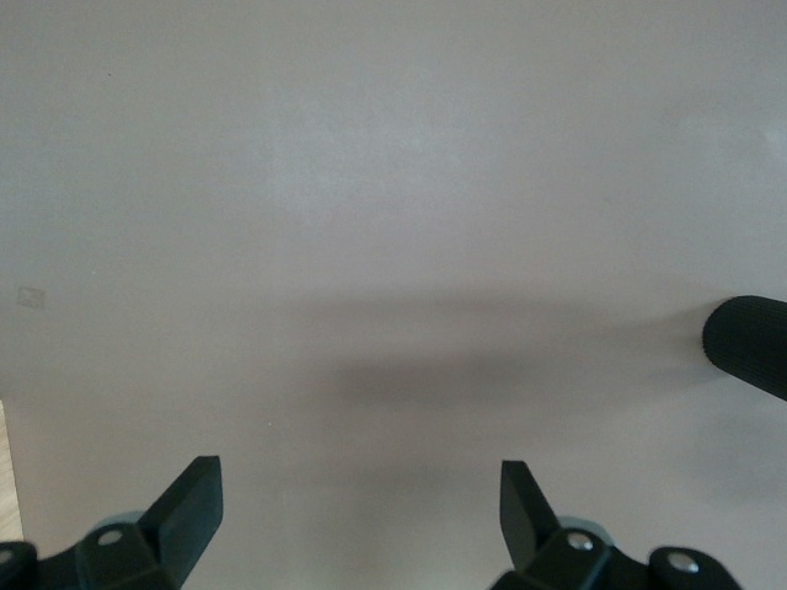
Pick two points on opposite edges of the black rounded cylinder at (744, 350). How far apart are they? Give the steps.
True span: about 9.6 cm
Edge pixels: (744, 296), (744, 381)
Span in pixels = 381 - 296 = 85 px
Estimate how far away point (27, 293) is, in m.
0.53
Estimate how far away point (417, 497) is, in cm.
57.6
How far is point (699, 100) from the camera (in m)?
0.51
